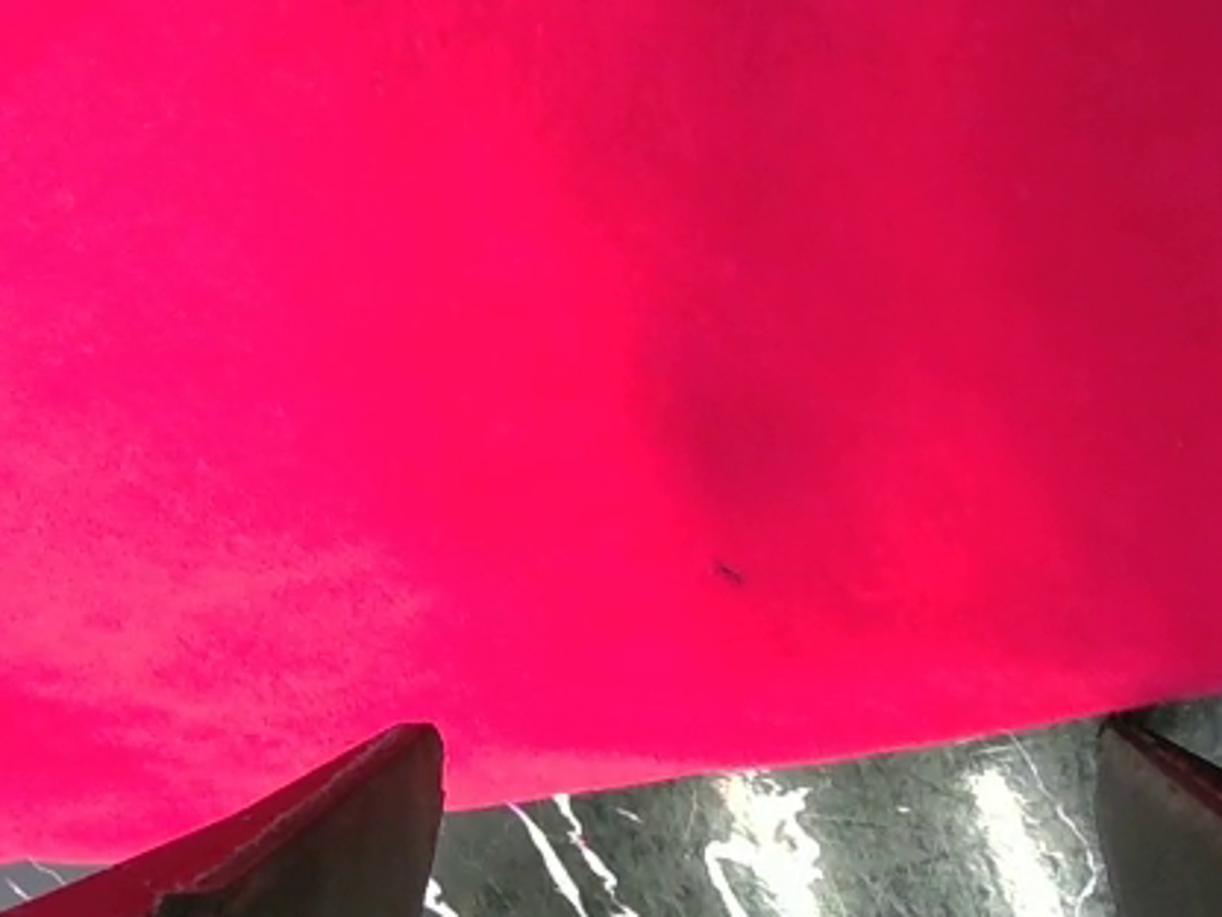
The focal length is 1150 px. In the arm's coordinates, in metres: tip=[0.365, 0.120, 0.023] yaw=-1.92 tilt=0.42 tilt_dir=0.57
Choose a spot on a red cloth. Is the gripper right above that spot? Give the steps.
Red cloth: pixel (612, 330)
Spot straight below the gripper: (796, 690)
Offset right in the image ~ -0.023 m
Offset up in the image ~ 0.049 m
Image right, in the arm's axes = (cos(yaw), sin(yaw)) = (cos(-1.92), sin(-1.92)) = (-0.342, -0.940)
Image up, in the arm's axes = (-sin(yaw), cos(yaw)) = (0.940, -0.342)
Move = offset right * image right + offset up * image up = -0.023 * (-0.342, -0.940) + 0.049 * (0.940, -0.342) = (0.054, 0.005) m
New position = tip + move = (0.365, 0.120) + (0.054, 0.005) = (0.419, 0.125) m
Distance to move = sqrt(0.054**2 + 0.005**2) = 0.054 m
Lined up (within 0.02 m)? 0.054 >= 0.02, so no
